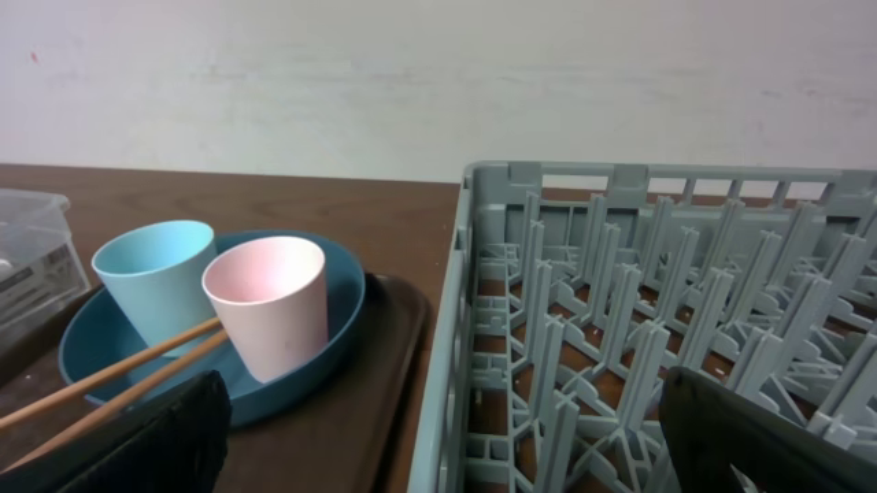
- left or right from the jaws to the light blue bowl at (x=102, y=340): left
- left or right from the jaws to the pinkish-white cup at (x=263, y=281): left
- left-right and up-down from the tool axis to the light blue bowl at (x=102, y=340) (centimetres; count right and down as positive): -24, 12
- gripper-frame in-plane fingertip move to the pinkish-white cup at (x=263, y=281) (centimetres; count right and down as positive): -12, 8
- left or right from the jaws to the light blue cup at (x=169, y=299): left
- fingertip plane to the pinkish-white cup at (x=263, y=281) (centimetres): 20
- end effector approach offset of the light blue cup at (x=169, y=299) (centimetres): 18
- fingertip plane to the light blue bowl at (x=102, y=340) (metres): 0.18
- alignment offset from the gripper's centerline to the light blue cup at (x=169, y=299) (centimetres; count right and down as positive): -18, 8
